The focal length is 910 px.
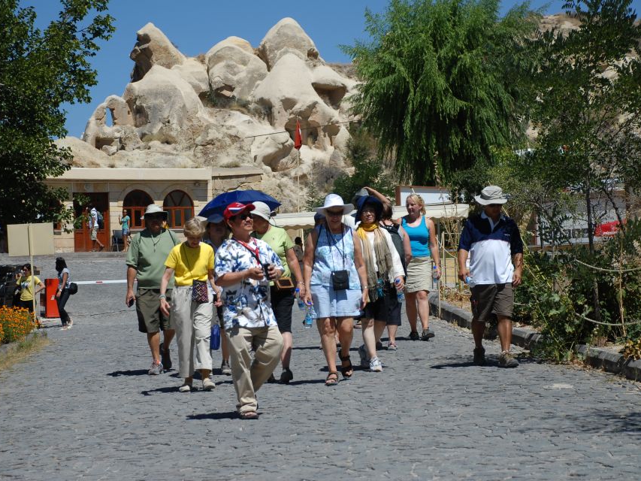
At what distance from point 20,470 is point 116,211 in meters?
45.8

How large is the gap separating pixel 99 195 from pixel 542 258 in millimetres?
42916

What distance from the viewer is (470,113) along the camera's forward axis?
31.8 meters

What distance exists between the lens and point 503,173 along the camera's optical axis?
23.9 metres

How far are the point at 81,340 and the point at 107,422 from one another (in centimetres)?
916

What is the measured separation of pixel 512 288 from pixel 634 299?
1324mm

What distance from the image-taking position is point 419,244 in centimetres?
1217

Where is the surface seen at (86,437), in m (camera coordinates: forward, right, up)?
(6.51, -1.67, -1.41)

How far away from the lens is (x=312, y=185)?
70.9 metres

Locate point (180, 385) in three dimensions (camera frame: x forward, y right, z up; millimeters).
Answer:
(9036, -1388, -1437)

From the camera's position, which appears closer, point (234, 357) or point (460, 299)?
point (234, 357)

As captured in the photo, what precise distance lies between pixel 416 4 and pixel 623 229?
974 inches

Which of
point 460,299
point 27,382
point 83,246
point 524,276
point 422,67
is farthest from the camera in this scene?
point 83,246

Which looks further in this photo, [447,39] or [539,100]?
[447,39]

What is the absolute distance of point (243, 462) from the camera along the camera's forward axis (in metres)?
5.36

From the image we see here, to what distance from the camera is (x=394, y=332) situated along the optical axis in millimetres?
11051

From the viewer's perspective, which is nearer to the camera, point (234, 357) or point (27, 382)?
point (234, 357)

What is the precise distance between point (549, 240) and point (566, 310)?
3.37 feet

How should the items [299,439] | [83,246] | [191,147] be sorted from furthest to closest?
[191,147]
[83,246]
[299,439]

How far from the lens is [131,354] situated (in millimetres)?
12619

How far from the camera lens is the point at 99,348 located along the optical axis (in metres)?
14.0

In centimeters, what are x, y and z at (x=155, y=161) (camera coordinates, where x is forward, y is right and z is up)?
(6317, -1142, 545)

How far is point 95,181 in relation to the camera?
49577mm
